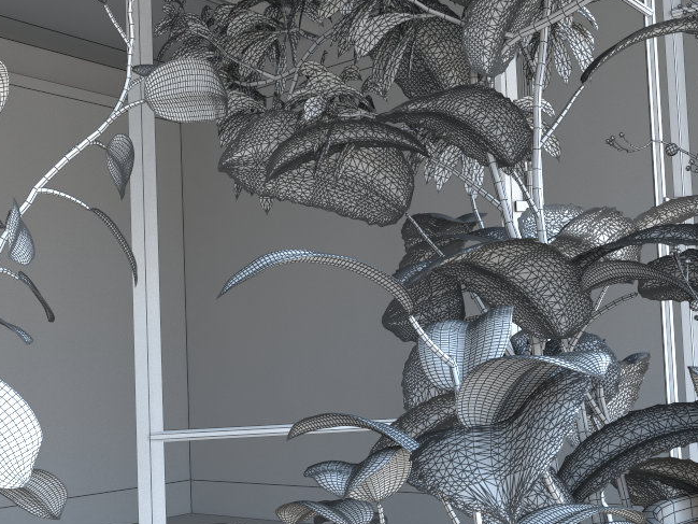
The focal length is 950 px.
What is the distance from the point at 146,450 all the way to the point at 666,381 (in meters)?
1.45

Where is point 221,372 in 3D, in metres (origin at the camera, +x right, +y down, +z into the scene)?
(-1.19, 1.03, 8.88)

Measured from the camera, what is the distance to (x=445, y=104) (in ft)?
4.11

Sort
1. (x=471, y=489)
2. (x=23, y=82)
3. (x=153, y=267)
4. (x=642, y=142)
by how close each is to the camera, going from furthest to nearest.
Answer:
(x=23, y=82) > (x=642, y=142) > (x=153, y=267) > (x=471, y=489)

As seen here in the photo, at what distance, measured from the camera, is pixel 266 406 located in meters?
8.47

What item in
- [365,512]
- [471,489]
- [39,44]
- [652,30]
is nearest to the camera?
[471,489]

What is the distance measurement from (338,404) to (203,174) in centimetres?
271

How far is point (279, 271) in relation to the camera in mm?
8469

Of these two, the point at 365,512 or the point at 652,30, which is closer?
the point at 365,512

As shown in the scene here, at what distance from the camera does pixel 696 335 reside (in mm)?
2613

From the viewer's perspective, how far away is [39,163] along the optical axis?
822 cm

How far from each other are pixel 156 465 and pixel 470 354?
3.81ft

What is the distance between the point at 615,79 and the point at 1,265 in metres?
4.98

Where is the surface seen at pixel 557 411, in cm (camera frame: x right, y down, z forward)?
(15, 11, 70)

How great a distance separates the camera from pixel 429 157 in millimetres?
1375

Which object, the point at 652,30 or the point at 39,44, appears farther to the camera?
the point at 39,44

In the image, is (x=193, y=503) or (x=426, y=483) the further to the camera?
(x=193, y=503)

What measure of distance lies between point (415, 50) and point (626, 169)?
511 cm

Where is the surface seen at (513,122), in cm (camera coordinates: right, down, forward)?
(22, -19, 130)

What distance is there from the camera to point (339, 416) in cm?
87

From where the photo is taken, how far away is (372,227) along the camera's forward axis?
7.81 meters

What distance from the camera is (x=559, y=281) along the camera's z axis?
1.16 meters

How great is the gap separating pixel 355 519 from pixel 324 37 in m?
0.91
